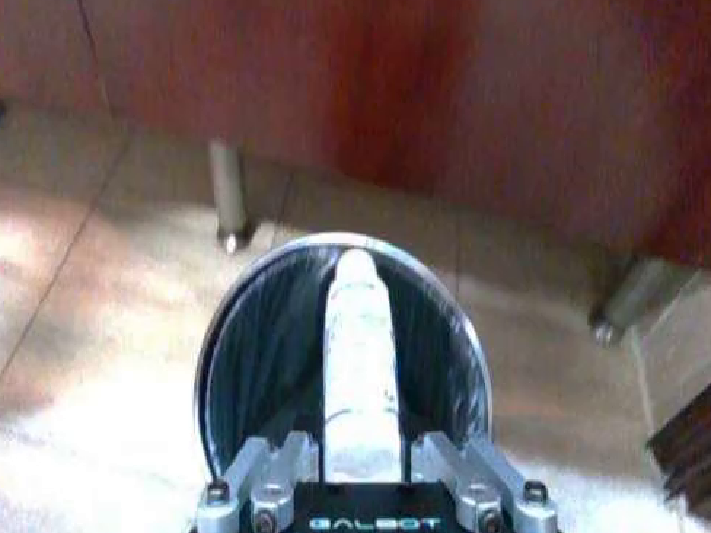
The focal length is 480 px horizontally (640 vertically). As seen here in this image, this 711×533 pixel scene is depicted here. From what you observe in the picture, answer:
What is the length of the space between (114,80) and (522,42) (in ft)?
1.52

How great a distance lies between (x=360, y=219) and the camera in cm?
82.4

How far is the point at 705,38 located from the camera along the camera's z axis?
0.43m

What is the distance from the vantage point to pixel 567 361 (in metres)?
0.73

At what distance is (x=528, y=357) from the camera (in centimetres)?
73.0

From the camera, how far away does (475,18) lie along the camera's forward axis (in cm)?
45.5

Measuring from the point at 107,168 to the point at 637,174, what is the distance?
0.79 m

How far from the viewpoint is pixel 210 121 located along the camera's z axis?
583 mm

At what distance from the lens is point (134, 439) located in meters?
0.60

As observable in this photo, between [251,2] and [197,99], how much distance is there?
129 millimetres

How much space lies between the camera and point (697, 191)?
52.9 cm

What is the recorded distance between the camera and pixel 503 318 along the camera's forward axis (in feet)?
2.49

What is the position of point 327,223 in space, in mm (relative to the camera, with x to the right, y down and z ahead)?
(-50, -55, 811)

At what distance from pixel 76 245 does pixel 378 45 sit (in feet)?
1.77

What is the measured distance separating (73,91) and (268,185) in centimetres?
32.3

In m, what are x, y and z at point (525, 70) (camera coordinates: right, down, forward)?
(0.166, -0.145, 0.479)

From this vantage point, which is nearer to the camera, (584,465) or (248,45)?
(248,45)

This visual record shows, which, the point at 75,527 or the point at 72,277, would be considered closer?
the point at 75,527

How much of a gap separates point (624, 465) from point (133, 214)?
2.585 feet

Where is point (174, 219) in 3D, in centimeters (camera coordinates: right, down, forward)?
(-30.0, -5.9, 77.6)
